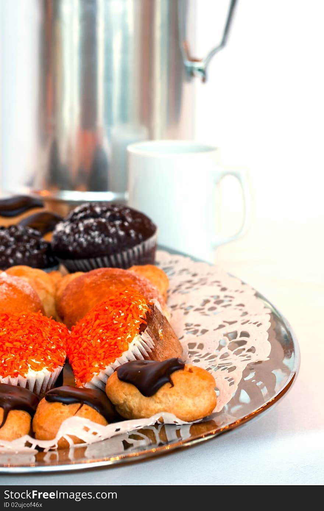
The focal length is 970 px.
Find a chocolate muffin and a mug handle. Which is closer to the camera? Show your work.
Chocolate muffin: at (104, 238), depth ≈ 70.1 cm
Mug handle: at (246, 205), depth ≈ 78.4 cm
Depths: 70.1 < 78.4
Closer: chocolate muffin
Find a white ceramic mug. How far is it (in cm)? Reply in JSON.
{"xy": [182, 193], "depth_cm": 76.7}
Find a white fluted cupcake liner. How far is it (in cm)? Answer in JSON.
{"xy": [116, 259], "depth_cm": 70.9}
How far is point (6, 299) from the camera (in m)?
0.592
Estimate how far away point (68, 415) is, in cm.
50.0
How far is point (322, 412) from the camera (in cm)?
56.0
